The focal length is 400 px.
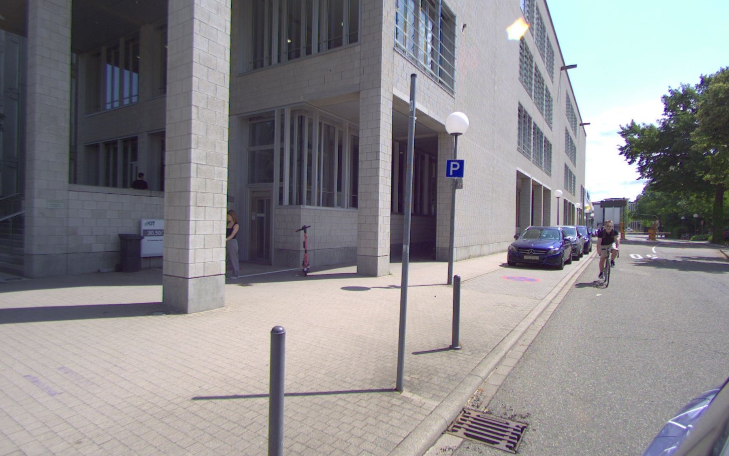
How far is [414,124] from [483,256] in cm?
1459

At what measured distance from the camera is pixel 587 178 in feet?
255

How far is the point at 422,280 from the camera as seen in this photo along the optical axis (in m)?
9.88

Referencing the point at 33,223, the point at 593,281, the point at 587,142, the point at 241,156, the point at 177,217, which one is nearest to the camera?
the point at 177,217

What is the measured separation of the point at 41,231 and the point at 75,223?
2.25 ft

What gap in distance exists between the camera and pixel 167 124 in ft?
19.6

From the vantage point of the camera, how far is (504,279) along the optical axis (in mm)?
10704

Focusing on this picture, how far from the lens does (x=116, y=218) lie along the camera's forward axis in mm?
10118

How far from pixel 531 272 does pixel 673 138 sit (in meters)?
43.4

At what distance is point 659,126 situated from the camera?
143 feet

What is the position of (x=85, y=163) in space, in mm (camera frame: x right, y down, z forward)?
(-13321, -2975, 18978)

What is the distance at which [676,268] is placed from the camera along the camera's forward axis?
15272 millimetres

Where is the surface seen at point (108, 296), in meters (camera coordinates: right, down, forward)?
(-4.13, 1.07, 6.43)

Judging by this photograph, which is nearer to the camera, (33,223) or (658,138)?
(33,223)

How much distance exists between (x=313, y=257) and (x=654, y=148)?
164 ft

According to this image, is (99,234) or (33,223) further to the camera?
(99,234)

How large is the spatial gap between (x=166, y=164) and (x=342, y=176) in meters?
7.98

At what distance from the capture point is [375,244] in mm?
10389

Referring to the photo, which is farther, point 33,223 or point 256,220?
point 256,220

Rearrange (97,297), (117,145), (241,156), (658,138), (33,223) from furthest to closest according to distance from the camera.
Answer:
(658,138) → (117,145) → (241,156) → (33,223) → (97,297)

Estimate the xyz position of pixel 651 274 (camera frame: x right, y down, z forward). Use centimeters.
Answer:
(912, 141, 1296)

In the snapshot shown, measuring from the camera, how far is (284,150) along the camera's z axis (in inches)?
474

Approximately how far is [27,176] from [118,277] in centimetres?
300
